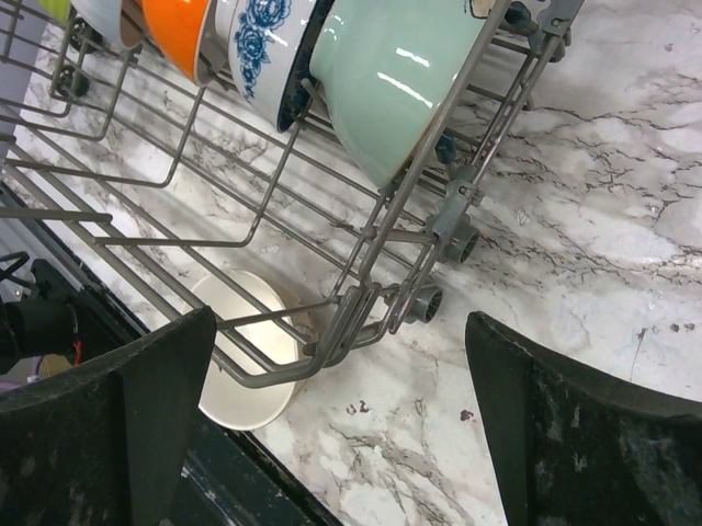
- the white bowl near 274,33 forward offset from the fingertips along the approach axis (m): 0.14
- lateral move to align with the white bowl near 274,33 (m): left by 0.03
- Euclidean distance to the pale teal bowl near 388,57 from fingertips (m): 0.12
